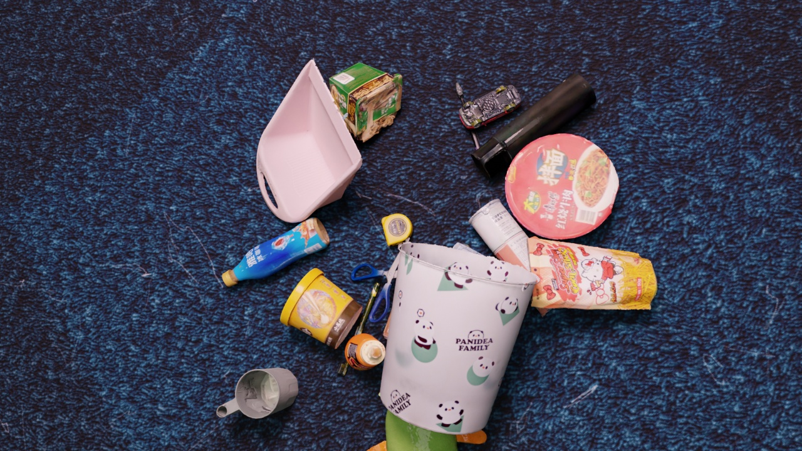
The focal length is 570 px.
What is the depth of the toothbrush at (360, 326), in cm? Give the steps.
Edges: (377, 281), (341, 375)
True size across the view ≈ 19.1 cm
Apparent size = √((377 − 341)² + (375 − 281)²) = 101 px
Distance = focal length × true size / apparent size = 570 × 19.1 / 101 = 107.8 cm
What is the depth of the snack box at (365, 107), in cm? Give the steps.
Edges: (364, 63), (364, 142)
True size across the view ≈ 15.1 cm
Apparent size = 142 − 63 = 79 px
Distance = focal length × true size / apparent size = 570 × 15.1 / 79 = 108.9 cm
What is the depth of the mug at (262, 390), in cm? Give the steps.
Edges: (216, 414), (296, 379)
True size across the view ≈ 16.0 cm
Apparent size = √((296 − 216)² + (414 − 379)²) = 87 px
Distance = focal length × true size / apparent size = 570 × 16.0 / 87 = 104.8 cm
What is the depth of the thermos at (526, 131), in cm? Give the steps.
Edges: (479, 167), (589, 83)
True size across the view ≈ 25.6 cm
Apparent size = √((589 − 479)² + (167 − 83)²) = 138 px
Distance = focal length × true size / apparent size = 570 × 25.6 / 138 = 105.7 cm
